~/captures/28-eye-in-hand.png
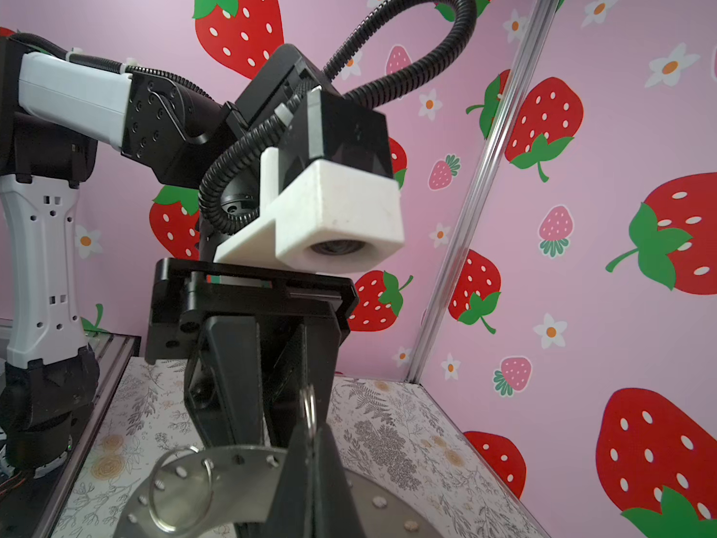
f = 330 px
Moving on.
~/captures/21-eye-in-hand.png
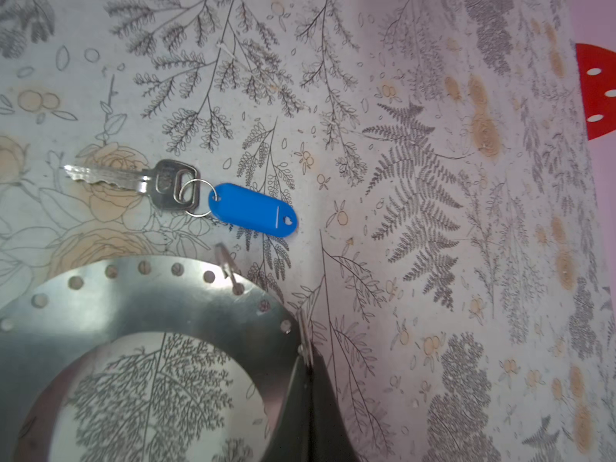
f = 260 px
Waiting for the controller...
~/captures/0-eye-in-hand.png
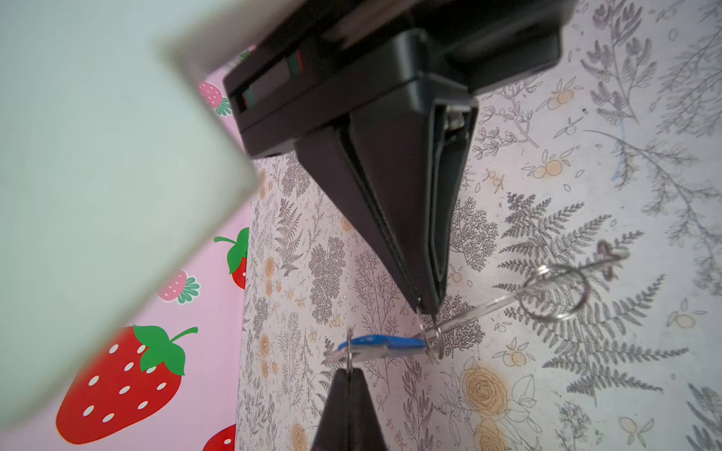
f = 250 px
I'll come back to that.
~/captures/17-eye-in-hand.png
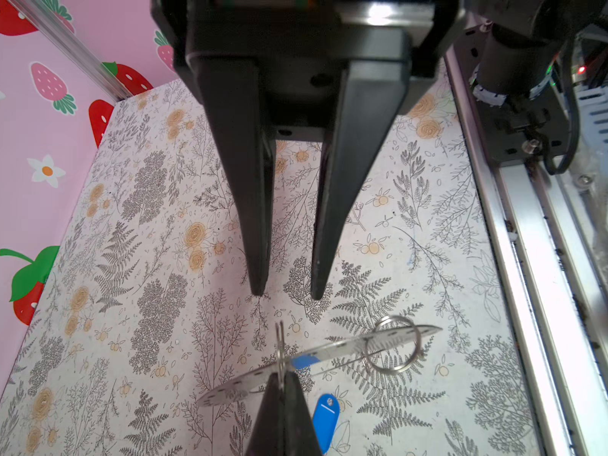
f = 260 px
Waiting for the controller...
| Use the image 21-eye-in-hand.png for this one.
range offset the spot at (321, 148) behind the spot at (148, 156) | 1.7 inches. |
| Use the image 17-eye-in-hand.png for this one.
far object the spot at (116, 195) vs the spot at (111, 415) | The spot at (116, 195). |
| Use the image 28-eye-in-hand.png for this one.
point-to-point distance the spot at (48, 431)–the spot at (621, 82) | 40.5 inches. |
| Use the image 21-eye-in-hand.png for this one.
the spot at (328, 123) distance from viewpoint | 6.8 inches. |
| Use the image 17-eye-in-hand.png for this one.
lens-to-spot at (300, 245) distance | 12.7 inches. |
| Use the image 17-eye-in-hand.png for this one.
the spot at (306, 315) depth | 11.3 inches. |
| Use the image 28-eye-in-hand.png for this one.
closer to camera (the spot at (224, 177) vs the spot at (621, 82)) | The spot at (224, 177). |
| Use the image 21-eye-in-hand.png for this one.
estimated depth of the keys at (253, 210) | 5.4 inches. |
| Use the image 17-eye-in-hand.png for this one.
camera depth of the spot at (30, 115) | 19.2 inches. |
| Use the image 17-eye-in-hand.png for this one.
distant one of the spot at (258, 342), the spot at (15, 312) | The spot at (15, 312). |
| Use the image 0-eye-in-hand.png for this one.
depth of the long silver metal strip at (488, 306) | 9.2 inches. |
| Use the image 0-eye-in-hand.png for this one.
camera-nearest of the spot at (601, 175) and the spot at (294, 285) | The spot at (601, 175). |
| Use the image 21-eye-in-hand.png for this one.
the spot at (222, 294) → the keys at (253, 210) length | 1.7 inches. |
